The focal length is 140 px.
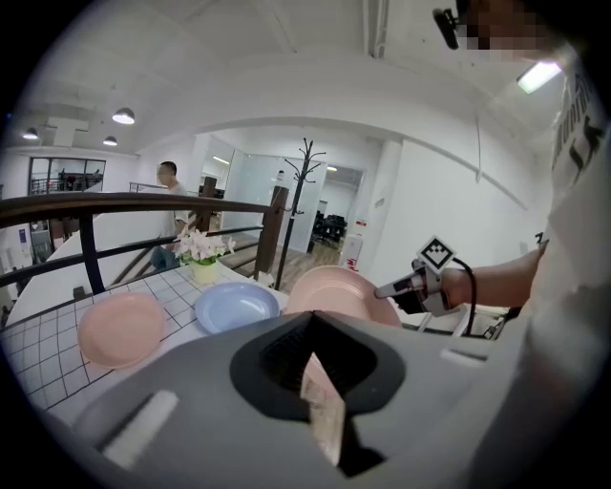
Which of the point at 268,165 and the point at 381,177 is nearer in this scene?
the point at 381,177

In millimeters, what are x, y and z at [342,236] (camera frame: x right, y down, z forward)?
(1326, -224, 5363)

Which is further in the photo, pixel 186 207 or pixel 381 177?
pixel 381 177

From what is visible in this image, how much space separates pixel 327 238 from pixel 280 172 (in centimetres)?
407.9

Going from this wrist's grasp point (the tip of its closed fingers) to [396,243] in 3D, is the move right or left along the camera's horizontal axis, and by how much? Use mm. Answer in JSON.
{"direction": "right", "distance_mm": 926}

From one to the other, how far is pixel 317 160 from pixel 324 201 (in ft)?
7.180

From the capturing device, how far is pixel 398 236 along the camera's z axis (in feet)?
4.420

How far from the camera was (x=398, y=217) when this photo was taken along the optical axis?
132.3 cm

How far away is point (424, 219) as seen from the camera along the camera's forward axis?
1.245 metres

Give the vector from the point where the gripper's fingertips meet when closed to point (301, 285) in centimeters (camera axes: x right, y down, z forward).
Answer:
(-2.0, 2.6, 14.9)

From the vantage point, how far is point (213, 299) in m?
0.383

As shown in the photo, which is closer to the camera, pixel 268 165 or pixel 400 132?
pixel 400 132

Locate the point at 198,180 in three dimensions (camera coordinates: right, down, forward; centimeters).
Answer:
(-239.9, -136.8, 255.0)

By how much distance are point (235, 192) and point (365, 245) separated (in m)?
3.731

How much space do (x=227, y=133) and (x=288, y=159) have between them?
1694 mm

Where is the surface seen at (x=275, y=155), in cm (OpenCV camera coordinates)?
(-83.7, -227.8, 336.0)

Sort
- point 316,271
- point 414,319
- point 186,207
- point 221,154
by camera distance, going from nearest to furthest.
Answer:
point 316,271 → point 186,207 → point 414,319 → point 221,154

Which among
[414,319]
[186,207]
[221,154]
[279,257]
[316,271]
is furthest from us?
[221,154]

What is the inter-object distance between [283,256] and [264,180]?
2.935 metres

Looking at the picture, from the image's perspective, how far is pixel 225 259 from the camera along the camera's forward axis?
7.414ft

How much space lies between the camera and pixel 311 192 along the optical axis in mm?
3363

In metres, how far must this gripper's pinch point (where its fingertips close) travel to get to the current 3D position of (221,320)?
0.375

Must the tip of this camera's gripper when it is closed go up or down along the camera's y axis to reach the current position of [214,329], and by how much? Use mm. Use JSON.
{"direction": "down", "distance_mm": 168}

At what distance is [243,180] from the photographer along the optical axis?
146.77 inches

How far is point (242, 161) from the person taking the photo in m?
3.623

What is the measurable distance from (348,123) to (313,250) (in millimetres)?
3203

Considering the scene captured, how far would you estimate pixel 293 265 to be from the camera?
266.8 centimetres
